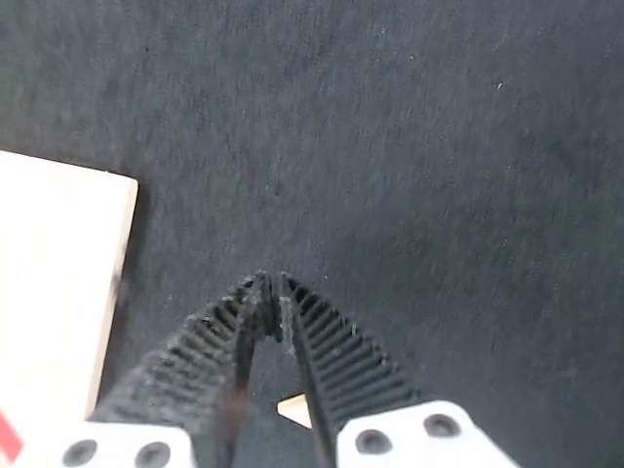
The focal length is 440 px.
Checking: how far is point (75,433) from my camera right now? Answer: 2.9 in.
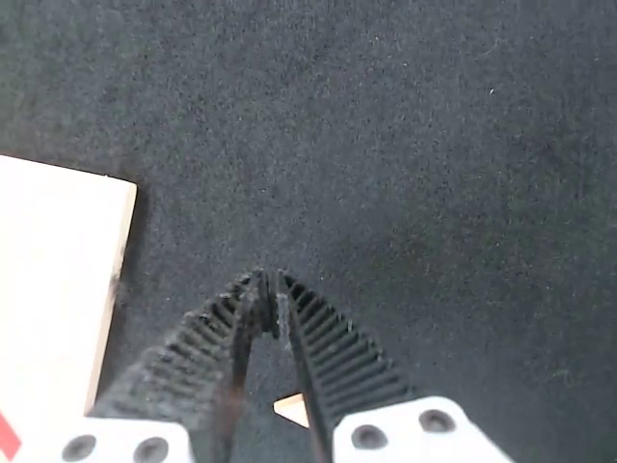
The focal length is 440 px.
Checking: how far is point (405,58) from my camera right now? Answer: 6.5 in.
